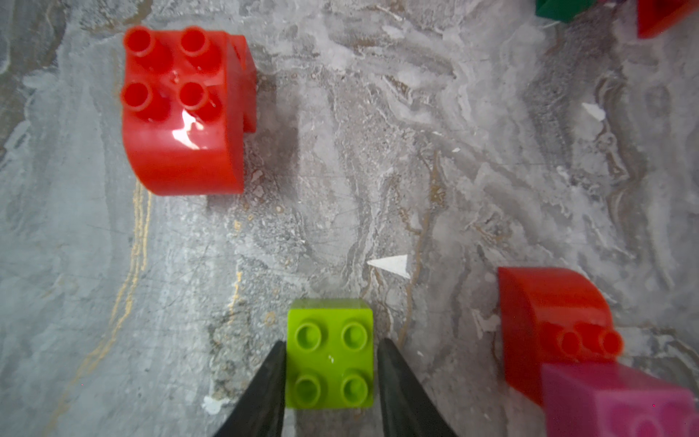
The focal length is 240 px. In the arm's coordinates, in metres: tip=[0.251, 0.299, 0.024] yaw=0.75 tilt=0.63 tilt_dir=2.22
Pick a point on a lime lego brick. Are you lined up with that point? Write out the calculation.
Lime lego brick: pixel (330, 354)
Where the gripper would land, going straight down: (337, 354)
Offset right in the picture: about -0.004 m
Offset up in the picture: about 0.003 m
Picture right, in the arm's axes = (cos(yaw), sin(yaw)) = (cos(0.75), sin(0.75)) = (0.732, 0.682)
Picture up, in the arm's axes = (-sin(yaw), cos(yaw)) = (-0.682, 0.732)
Move = offset right * picture right + offset up * picture up = -0.004 * (0.732, 0.682) + 0.003 * (-0.682, 0.732) = (-0.005, -0.001) m
New position = tip + move = (0.251, 0.299) + (-0.005, -0.001) = (0.246, 0.298) m
Distance to move = sqrt((-0.005)^2 + (-0.001)^2) = 0.005 m
Lined up (within 0.02 m)? 0.005 < 0.02, so yes
